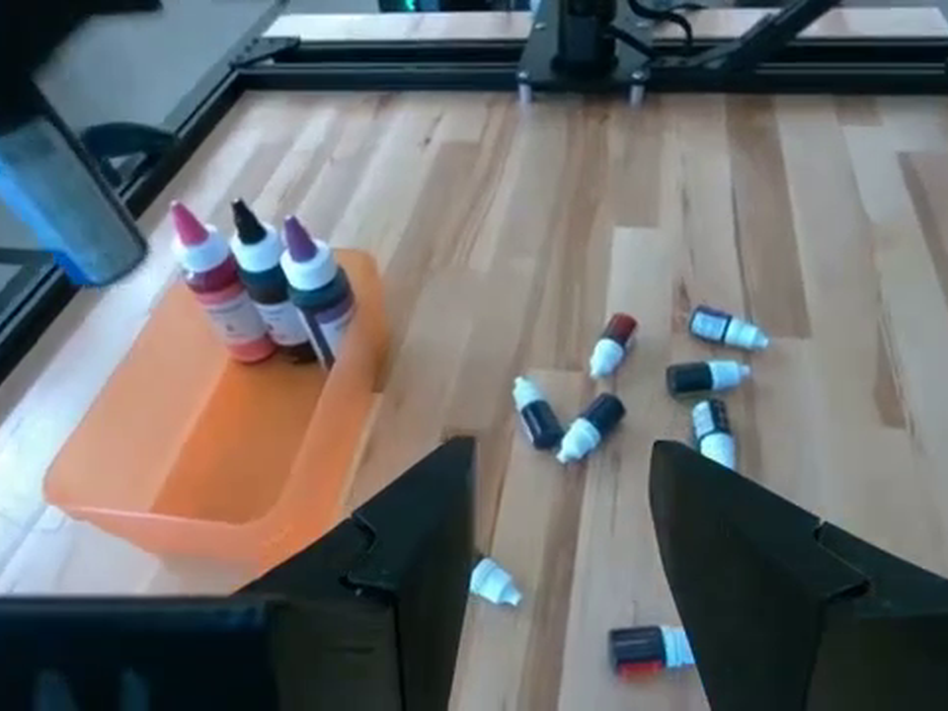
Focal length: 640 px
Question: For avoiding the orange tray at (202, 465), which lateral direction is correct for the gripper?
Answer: Right.

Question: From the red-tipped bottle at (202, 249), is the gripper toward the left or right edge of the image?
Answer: Right.

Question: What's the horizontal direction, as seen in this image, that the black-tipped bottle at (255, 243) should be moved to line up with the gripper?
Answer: Right.

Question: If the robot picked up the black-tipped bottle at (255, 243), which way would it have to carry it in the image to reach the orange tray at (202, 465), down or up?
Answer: Down.

